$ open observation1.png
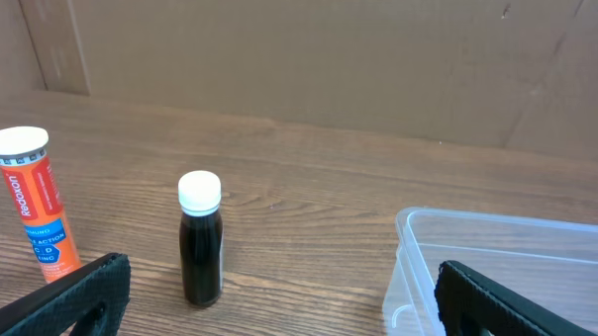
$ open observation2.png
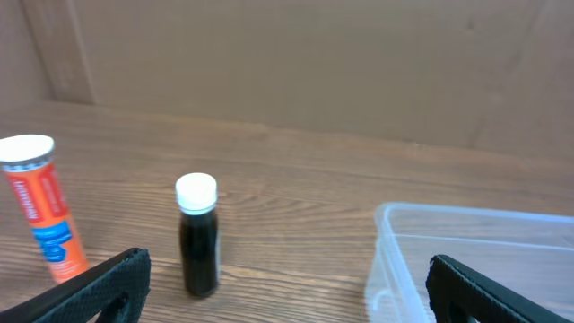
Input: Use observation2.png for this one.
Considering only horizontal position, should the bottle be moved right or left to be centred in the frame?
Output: Right
